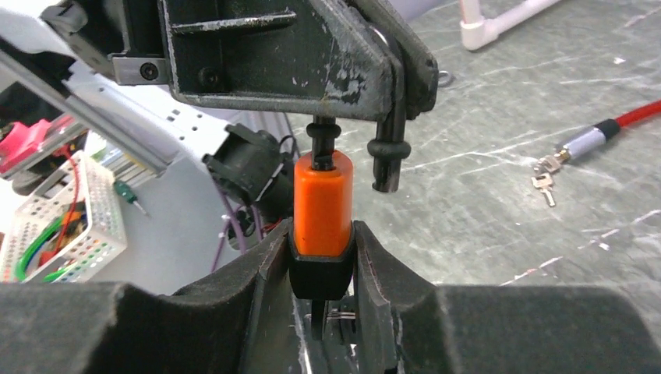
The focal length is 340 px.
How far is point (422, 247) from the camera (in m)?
0.396
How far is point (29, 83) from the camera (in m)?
0.393
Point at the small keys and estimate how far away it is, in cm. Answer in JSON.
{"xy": [544, 183], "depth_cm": 37.5}
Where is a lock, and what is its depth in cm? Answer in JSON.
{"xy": [323, 202], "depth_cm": 10.8}
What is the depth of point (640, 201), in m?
0.330
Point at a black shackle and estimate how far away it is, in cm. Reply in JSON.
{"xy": [388, 156], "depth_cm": 8.2}
